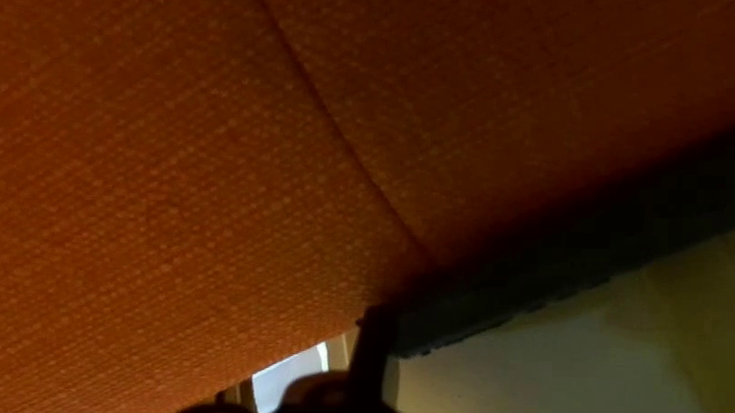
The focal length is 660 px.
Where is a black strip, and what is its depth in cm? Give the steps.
Position in the image: (686, 196)
Opposite edges: (679, 155), (713, 237)
Size in the image = sqrt((713 - 679)**2 + (237 - 155)**2) = 89 px
Real size ~ 2.4 cm
Depth = focal length * real size / size in the image = 660 * 2.4 / 89 = 17.8 cm
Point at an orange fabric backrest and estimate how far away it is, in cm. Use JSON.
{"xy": [233, 121], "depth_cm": 16.1}
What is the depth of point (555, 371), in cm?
21.7
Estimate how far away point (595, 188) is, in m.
0.18
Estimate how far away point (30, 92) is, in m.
0.16
